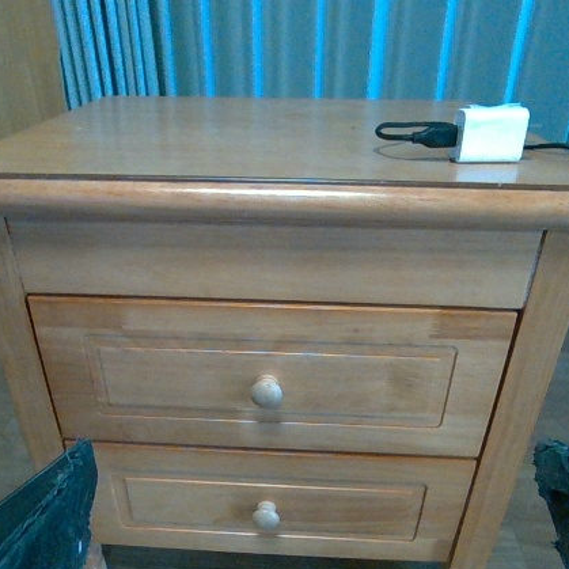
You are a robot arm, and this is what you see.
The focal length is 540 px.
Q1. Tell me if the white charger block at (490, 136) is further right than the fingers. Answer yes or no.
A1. Yes.

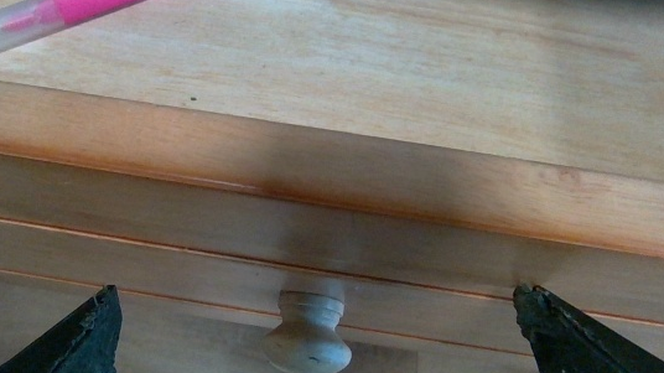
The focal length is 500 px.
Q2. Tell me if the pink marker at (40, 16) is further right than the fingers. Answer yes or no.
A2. No.

